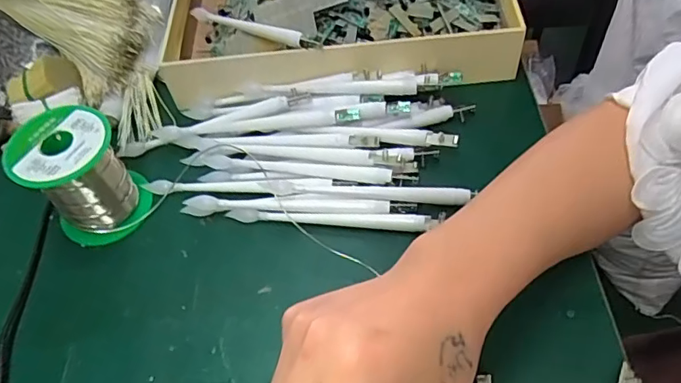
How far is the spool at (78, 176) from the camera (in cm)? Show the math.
Endpoints: (29, 119), (138, 227)
Physical size ~ 10.7 cm
Size in pixels = sqrt((138 - 29)**2 + (227 - 119)**2) = 153 px
Focal length ~ 520 px
Distance from the camera = focal length * physical size / size in pixels = 520 * 10.7 / 153 = 36.4 cm
